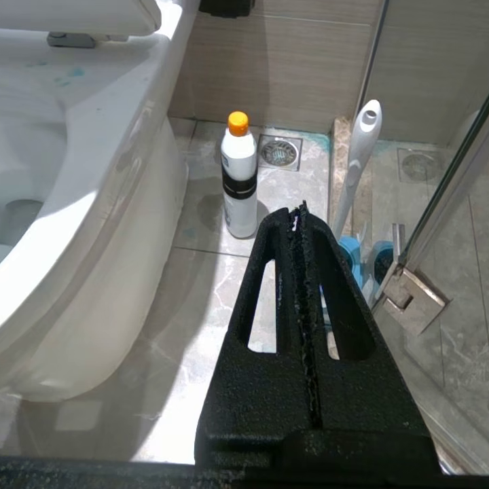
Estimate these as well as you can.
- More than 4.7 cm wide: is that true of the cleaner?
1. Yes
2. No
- 1
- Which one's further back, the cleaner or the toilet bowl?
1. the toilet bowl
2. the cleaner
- 2
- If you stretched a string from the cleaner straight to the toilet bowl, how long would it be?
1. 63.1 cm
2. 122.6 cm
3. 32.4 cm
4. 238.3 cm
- 3
